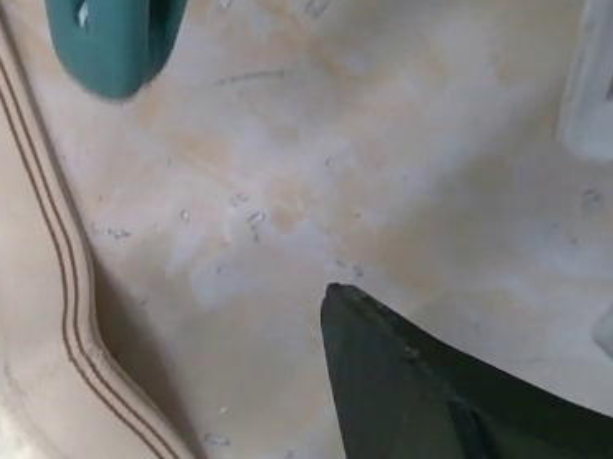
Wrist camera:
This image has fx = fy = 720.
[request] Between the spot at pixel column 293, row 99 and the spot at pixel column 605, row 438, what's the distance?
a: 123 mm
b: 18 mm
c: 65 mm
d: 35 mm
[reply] a
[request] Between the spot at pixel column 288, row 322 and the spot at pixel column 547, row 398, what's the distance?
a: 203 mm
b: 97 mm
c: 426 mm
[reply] b
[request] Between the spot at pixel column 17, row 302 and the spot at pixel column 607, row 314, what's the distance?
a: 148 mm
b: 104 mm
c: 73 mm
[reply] a
